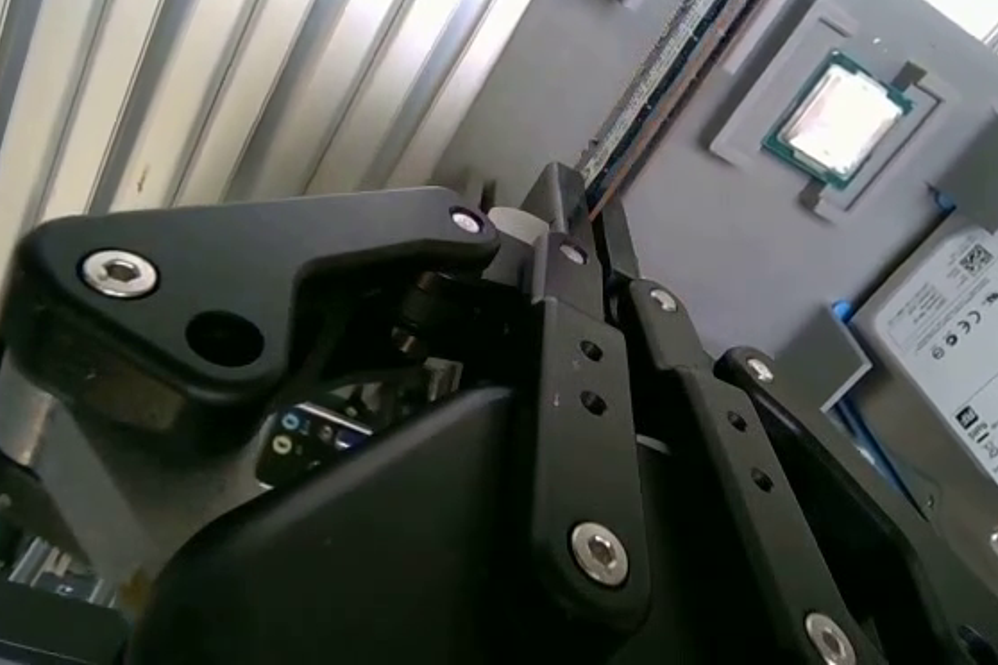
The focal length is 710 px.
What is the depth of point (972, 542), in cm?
20.3
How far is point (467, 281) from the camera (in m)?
0.107
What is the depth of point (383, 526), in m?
0.063
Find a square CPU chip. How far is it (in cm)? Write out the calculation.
Position in the image: (841, 115)
Edge pixels: (802, 169), (873, 77)
Size in the image = √((873 - 802)² + (169 - 77)²) = 116 px
Physical size ≈ 3.7 cm
Depth = focal length × physical size / size in the image = 710 × 3.7 / 116 = 22.6 cm
